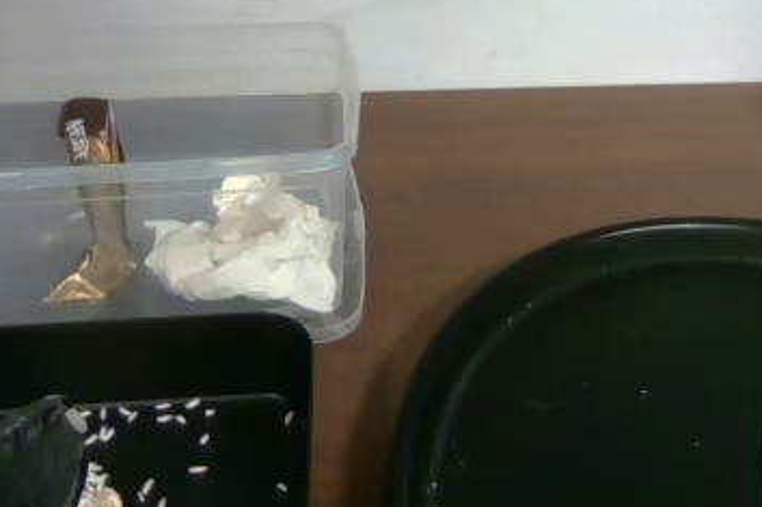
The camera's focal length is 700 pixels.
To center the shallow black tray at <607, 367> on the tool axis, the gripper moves 87 millimeters right and 154 millimeters down.
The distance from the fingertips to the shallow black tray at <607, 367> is 262 millimeters.
